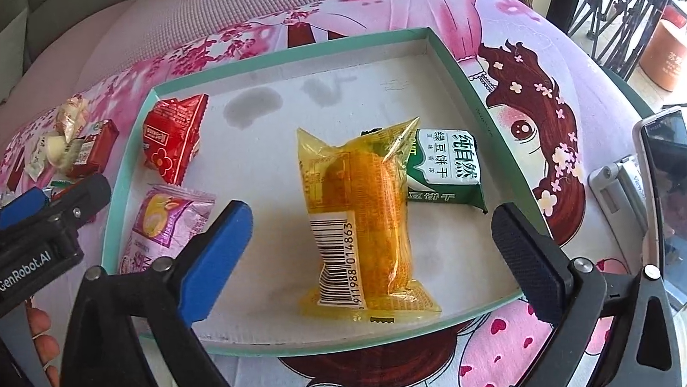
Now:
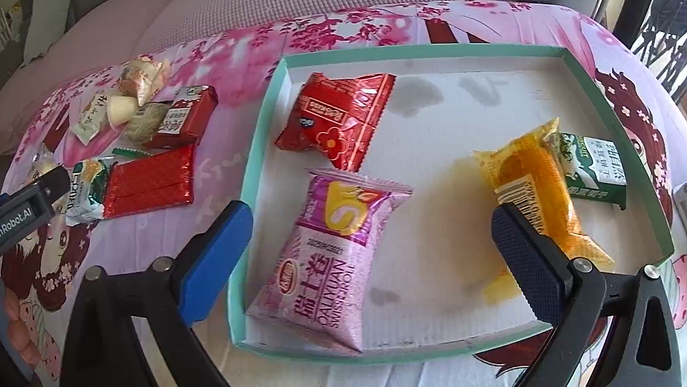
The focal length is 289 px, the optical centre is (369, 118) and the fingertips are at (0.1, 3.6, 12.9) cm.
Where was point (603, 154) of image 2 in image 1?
[444, 148]
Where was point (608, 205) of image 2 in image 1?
[465, 207]
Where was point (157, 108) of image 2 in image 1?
[78, 143]
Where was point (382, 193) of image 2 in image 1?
[184, 202]
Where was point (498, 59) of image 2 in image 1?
[350, 53]
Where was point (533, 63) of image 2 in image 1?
[392, 51]
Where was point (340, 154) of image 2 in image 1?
[167, 170]
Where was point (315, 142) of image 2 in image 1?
[153, 162]
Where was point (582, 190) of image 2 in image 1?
[413, 193]
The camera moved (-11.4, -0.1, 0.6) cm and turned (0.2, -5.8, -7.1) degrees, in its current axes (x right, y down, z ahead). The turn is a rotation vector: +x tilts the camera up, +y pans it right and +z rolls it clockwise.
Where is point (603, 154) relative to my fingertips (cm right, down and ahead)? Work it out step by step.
In image 1: (444, 148)
Lens distortion: too large to triangulate
Depth by eye ≈ 16.3 cm
Right of the camera ≈ 17.6 cm
Down from the camera ≈ 2.7 cm
From the fingertips = (right, down, depth) - fingertips = (17.6, 2.7, 16.3) - (0.1, 3.6, 12.9) = (17.5, -0.9, 3.4) cm
Between the fingers? no
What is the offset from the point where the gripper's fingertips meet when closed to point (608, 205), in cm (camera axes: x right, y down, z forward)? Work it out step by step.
In image 1: (465, 207)
Lens distortion: too large to triangulate
Depth by eye ≈ 16.0 cm
Right of the camera ≈ 18.6 cm
Down from the camera ≈ 6.7 cm
From the fingertips = (right, down, depth) - fingertips = (18.6, 6.7, 16.0) - (0.1, 3.6, 12.9) = (18.5, 3.1, 3.1) cm
Between the fingers? no
